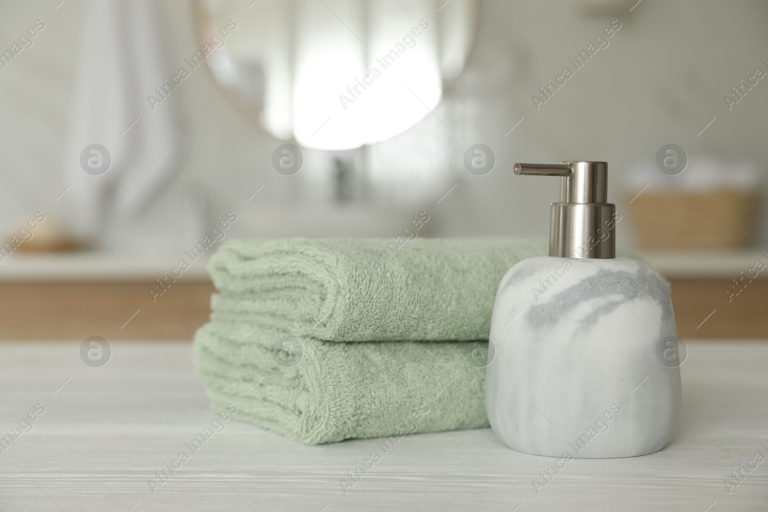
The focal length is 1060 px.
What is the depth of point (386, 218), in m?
1.759
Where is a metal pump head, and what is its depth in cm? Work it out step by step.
Location: (579, 209)
Edges: (564, 162), (594, 257)
Span in pixels = √((594 - 564)² + (257 - 162)²) = 100 px
True span ≈ 5.4 cm
Depth = focal length × true span / span in pixels = 1060 × 5.4 / 100 = 57.2 cm
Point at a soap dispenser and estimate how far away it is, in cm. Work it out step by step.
Location: (582, 336)
Edges: (575, 163), (587, 456)
Span in pixels = √((587 - 575)² + (456 - 163)²) = 293 px
True span ≈ 15.4 cm
Depth = focal length × true span / span in pixels = 1060 × 15.4 / 293 = 55.7 cm
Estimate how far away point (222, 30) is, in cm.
196.9
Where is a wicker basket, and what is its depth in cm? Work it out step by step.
Location: (693, 218)
Edges: (633, 220), (755, 216)
Span in pixels = √((755 - 633)² + (220 - 216)²) = 122 px
True span ≈ 21.2 cm
Depth = focal length × true span / span in pixels = 1060 × 21.2 / 122 = 184.2 cm
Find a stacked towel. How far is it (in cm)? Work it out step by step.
Location: (354, 334)
Edges: (194, 349), (545, 254)
Span in pixels = √((545 - 194)² + (349 - 254)²) = 364 px
True span ≈ 21.0 cm
Depth = focal length × true span / span in pixels = 1060 × 21.0 / 364 = 61.2 cm
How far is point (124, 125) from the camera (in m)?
1.861
